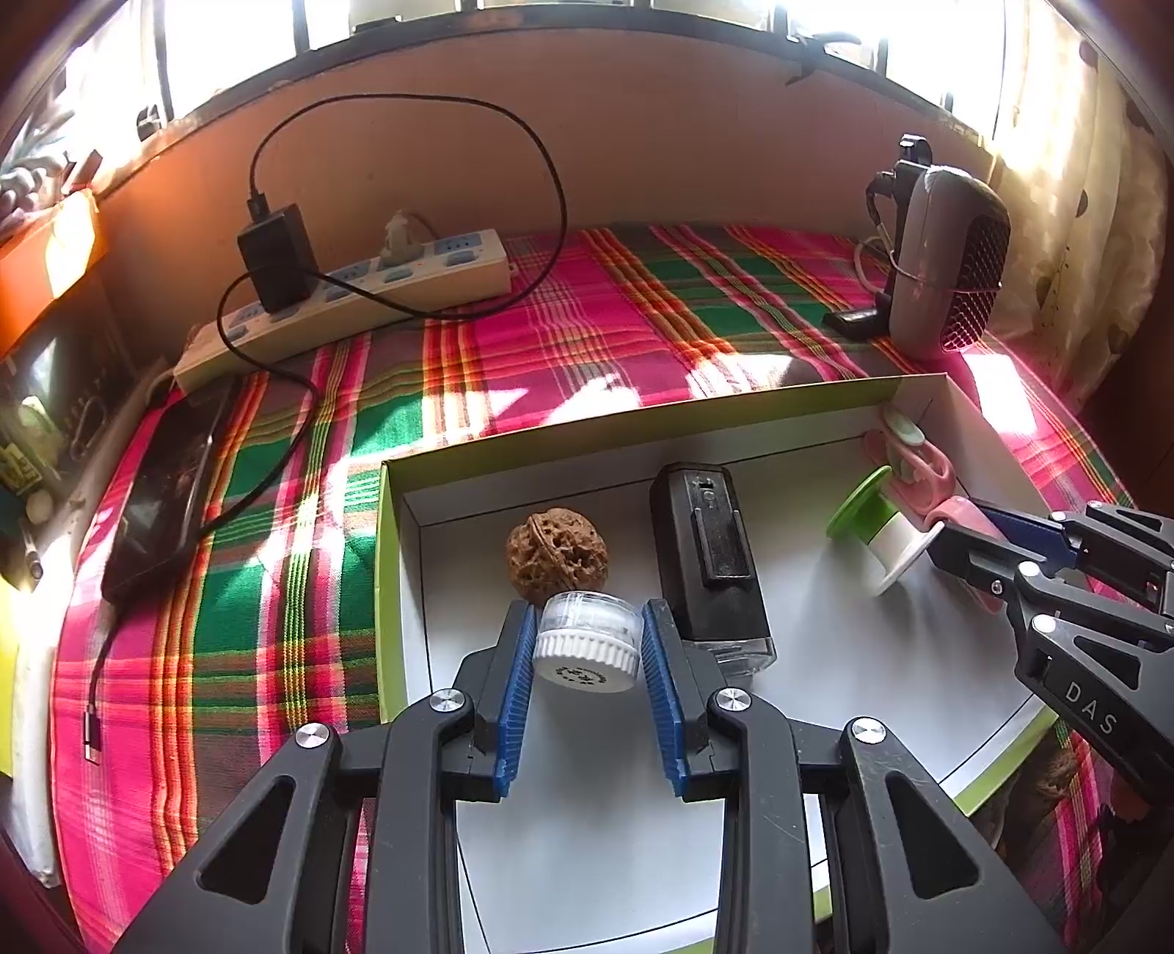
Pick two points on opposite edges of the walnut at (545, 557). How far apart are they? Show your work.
True span ≈ 2.8 cm
Opposite edges: (507, 568), (603, 541)
Span in the image = √((603 - 507)² + (568 - 541)²) = 100 px
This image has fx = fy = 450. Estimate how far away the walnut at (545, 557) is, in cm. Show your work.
Distance = focal length · true span / span in the image = 450 · 2.8 / 100 = 12.6 cm
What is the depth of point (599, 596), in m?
0.112
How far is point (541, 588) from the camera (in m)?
0.122
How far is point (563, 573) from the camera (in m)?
0.119
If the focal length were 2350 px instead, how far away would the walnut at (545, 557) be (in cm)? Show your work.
Distance = focal length · true span / span in the image = 2350 · 2.8 / 100 = 65.8 cm
